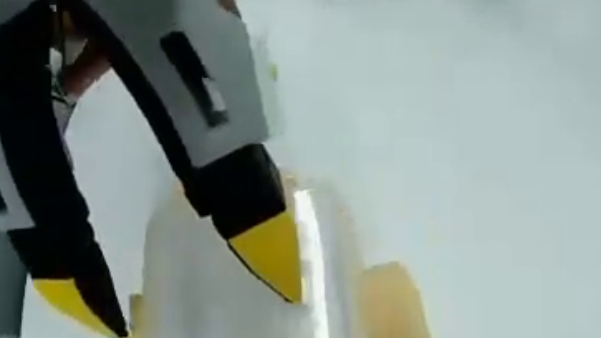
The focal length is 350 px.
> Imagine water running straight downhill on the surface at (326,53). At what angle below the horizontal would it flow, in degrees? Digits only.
0
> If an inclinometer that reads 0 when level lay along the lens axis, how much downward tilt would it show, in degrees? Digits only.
56
